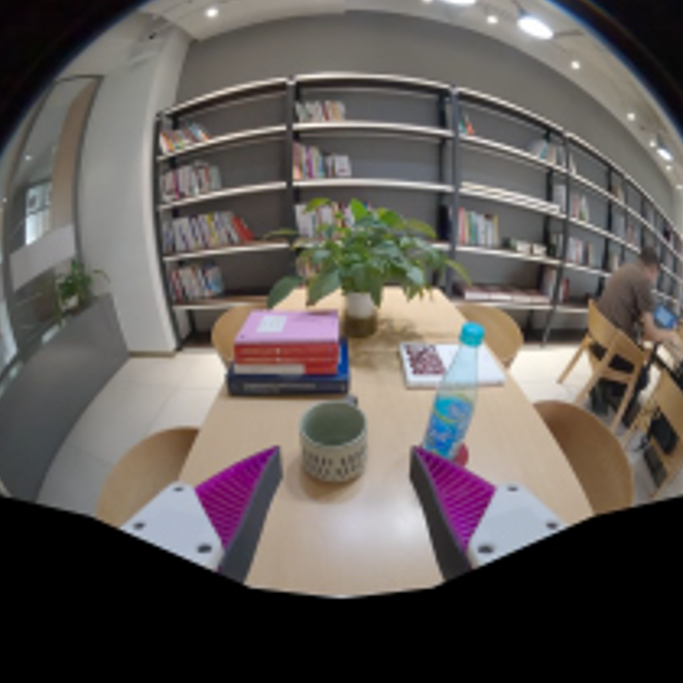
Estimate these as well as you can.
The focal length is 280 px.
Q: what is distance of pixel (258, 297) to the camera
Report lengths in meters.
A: 2.010 meters
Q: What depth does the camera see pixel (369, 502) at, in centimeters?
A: 35.7 centimeters
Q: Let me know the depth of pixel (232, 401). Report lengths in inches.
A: 21.7 inches
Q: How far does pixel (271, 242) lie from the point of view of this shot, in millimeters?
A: 1881 millimeters
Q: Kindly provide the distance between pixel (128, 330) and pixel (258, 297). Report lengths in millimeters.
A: 1343 millimeters
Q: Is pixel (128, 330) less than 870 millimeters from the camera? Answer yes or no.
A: no
